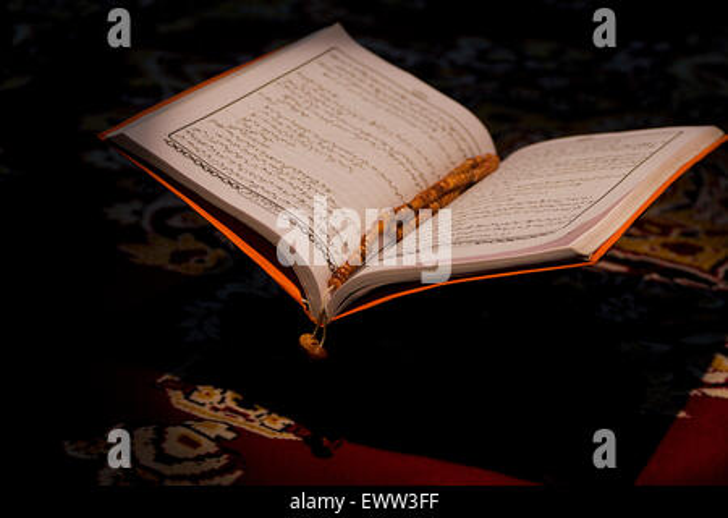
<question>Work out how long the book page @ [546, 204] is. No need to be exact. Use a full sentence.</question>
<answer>The longest visible dimension of the book page @ [546, 204] is 215 mm.</answer>
